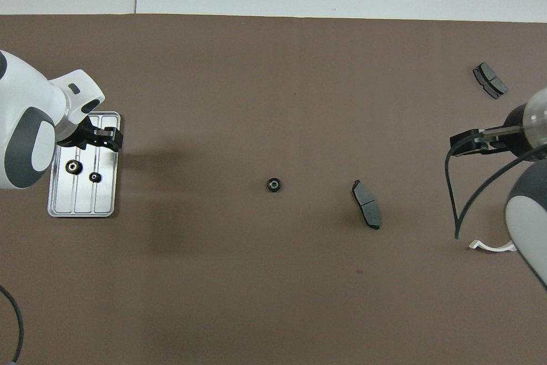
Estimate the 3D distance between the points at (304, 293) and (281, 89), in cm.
47.1
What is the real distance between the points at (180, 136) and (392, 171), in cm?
50.1
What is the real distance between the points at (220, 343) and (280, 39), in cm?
71.0
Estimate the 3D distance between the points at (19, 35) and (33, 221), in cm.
45.4
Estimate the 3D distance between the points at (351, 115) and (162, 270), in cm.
55.6
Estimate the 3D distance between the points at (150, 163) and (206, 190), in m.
0.148
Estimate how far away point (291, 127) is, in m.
0.892
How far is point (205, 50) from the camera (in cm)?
91.8
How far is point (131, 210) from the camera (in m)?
0.855
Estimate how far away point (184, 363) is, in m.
0.818
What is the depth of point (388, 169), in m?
0.883
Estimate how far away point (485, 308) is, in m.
0.846
